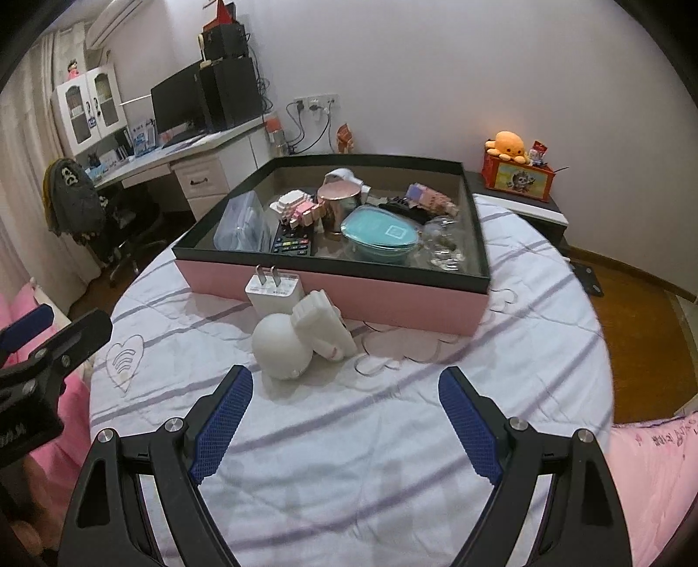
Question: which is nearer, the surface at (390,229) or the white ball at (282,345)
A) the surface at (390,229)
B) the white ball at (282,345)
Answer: B) the white ball at (282,345)

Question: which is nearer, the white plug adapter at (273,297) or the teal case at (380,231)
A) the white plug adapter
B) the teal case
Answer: A) the white plug adapter

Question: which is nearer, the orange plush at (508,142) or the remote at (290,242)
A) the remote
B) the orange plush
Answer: A) the remote

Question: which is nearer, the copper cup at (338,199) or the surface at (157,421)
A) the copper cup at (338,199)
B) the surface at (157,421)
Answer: B) the surface at (157,421)

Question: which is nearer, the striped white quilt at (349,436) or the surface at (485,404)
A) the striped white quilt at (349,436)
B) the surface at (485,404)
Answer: B) the surface at (485,404)

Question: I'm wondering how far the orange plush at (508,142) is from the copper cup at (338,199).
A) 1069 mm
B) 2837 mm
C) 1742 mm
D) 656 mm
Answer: A) 1069 mm

